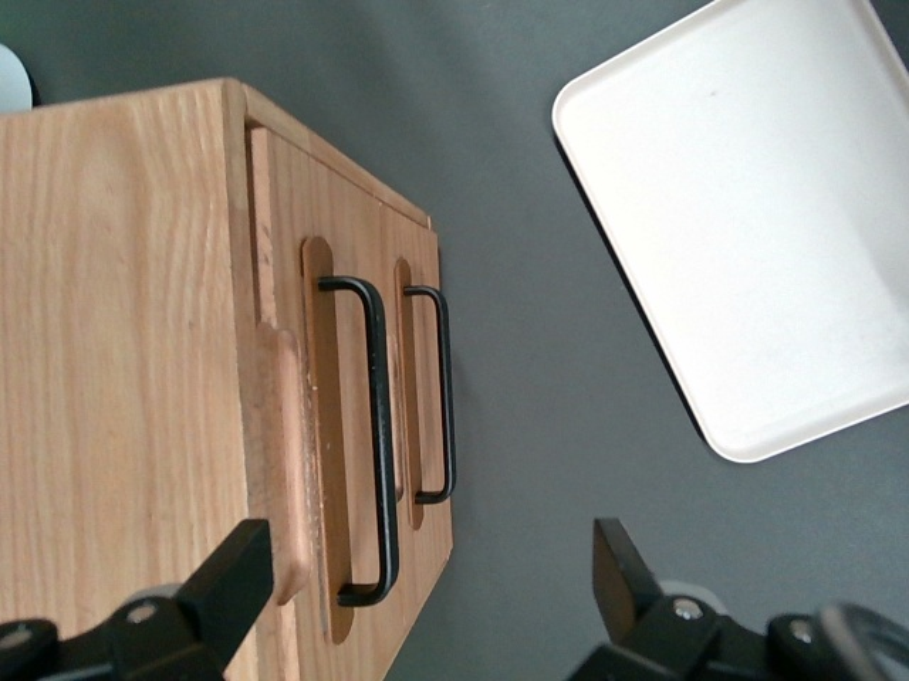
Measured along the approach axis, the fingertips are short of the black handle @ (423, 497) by 25.9 cm.
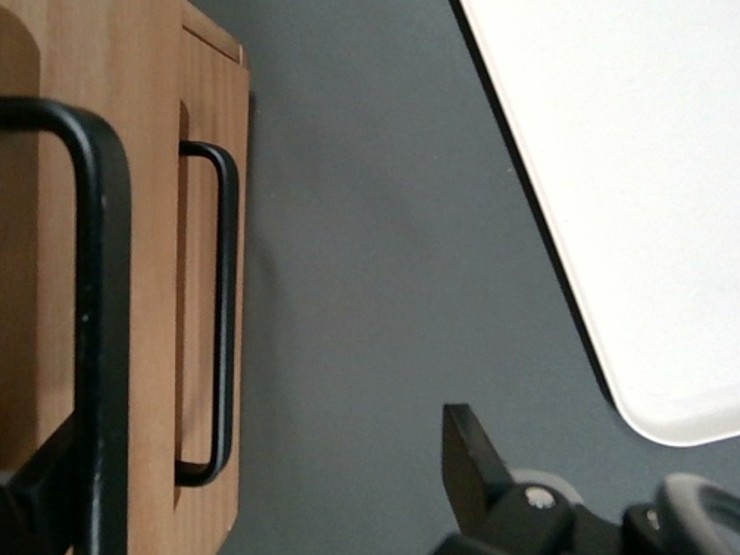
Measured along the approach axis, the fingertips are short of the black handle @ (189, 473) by 11.4 cm.
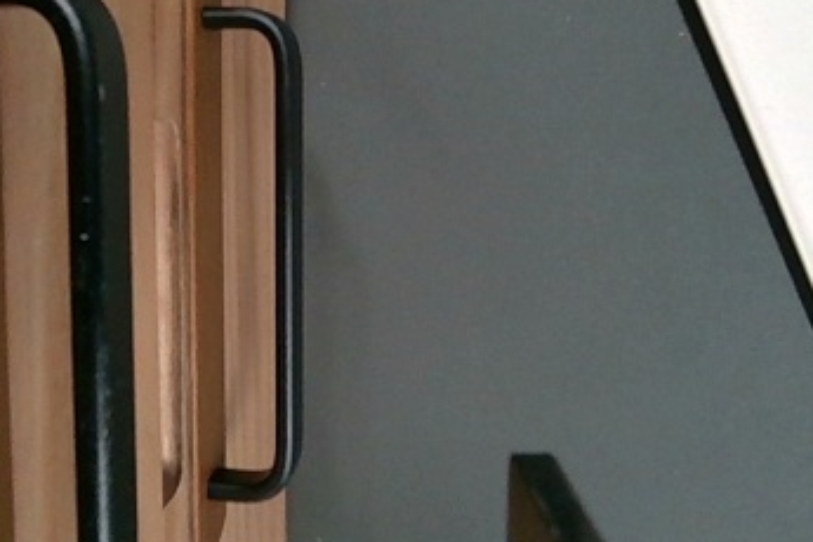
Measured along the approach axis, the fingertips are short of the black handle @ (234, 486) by 15.1 cm.
